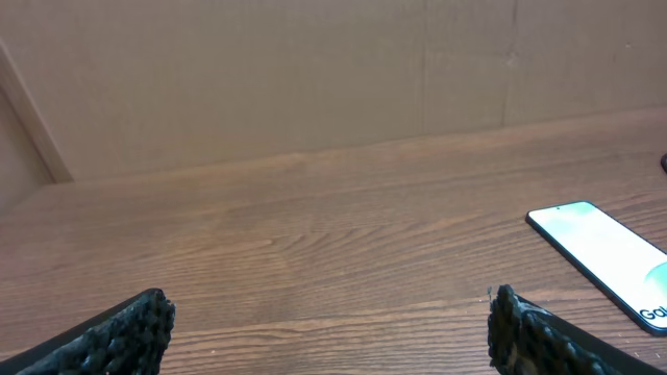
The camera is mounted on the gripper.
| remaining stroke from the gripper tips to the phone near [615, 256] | 7 inches |
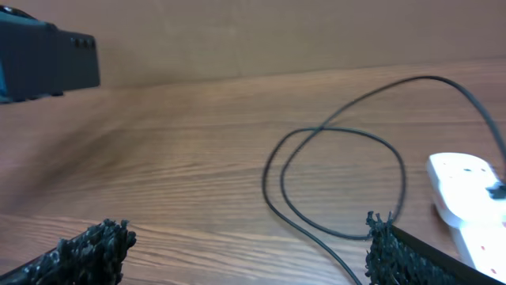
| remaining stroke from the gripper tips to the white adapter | 8 inches |
